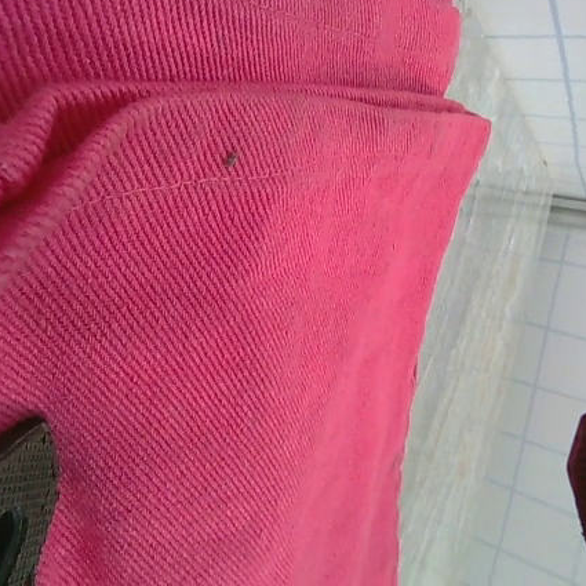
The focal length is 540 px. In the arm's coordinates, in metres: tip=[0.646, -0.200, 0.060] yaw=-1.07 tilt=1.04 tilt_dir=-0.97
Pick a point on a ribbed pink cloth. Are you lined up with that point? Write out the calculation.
Ribbed pink cloth: at (171, 162)
Where the gripper would land if lowered vertically: (191, 398)
Error right in the picture ~ 0.002 m
Error up in the picture ~ 0.048 m
Picture right, in the arm's axes = (cos(yaw), sin(yaw)) = (cos(-1.07), sin(-1.07)) = (0.480, -0.877)
Picture up, in the arm's axes = (-sin(yaw), cos(yaw)) = (0.877, 0.480)
Move = error right * picture right + error up * picture up = 0.002 * (0.480, -0.877) + 0.048 * (0.877, 0.480) = (0.043, 0.021) m
Goal = tip + move = (0.646, -0.200) + (0.043, 0.021) = (0.689, -0.179) m
Distance to move = sqrt(0.043**2 + 0.021**2) = 0.048 m
Lined up (within 0.02 m)? 0.048 >= 0.02, so no
